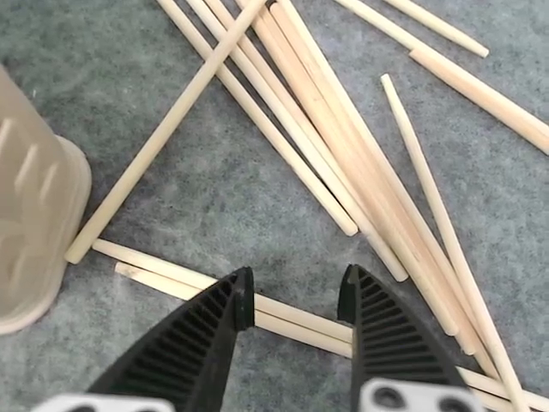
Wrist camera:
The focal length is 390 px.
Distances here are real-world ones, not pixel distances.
The Euclidean distance from the point at column 527, row 123 to the point at column 153, row 336 measures 7.7 inches.
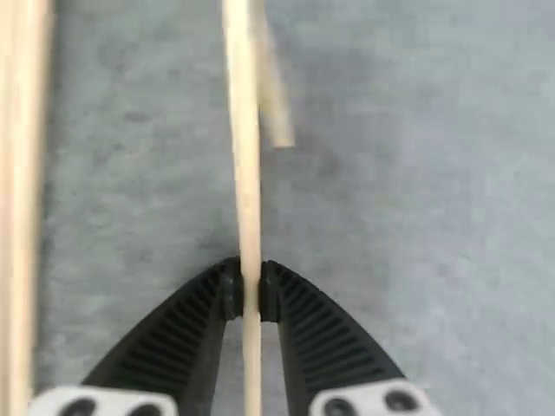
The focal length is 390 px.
The Euclidean distance from the point at column 44, row 349 to the point at column 356, row 113 measures 5.3 inches.
